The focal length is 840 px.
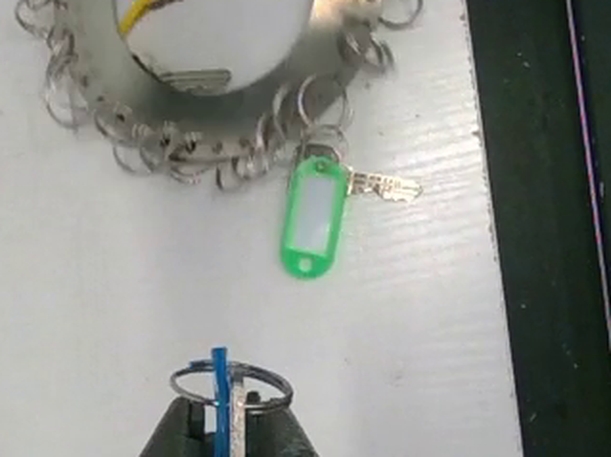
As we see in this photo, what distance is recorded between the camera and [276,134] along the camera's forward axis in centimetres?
34.5

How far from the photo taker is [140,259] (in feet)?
1.165

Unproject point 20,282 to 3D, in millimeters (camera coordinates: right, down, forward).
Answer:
(-129, 24, 367)

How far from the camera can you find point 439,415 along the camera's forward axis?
327mm

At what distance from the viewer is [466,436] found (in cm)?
32.4

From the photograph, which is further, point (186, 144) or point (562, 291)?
point (186, 144)

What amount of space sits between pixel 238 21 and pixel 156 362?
0.146 metres

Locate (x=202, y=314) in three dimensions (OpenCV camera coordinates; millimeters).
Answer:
(-44, 37, 349)

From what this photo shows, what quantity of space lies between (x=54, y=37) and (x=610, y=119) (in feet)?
0.759

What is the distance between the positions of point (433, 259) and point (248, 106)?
0.098m

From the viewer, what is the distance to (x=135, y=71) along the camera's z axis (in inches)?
14.12

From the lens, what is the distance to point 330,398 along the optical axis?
336mm

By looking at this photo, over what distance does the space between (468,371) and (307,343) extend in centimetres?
6.5

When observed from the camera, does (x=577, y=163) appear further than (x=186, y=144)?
No

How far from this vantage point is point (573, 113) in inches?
12.73

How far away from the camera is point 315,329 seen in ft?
1.111

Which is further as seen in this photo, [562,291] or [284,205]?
[284,205]

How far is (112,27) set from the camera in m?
0.362

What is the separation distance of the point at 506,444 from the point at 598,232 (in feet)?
0.288

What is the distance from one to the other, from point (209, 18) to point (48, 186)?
0.101m

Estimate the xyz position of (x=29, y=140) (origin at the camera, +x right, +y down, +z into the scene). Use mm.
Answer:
(-123, -39, 368)
